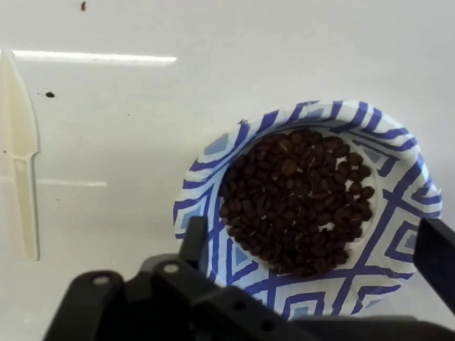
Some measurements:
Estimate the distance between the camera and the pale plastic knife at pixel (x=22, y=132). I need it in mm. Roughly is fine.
243 mm.

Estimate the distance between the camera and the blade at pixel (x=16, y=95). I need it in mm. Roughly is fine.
232 mm.

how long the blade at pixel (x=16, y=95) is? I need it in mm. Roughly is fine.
64 mm.

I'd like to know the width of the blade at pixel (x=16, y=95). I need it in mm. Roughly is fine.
16 mm.

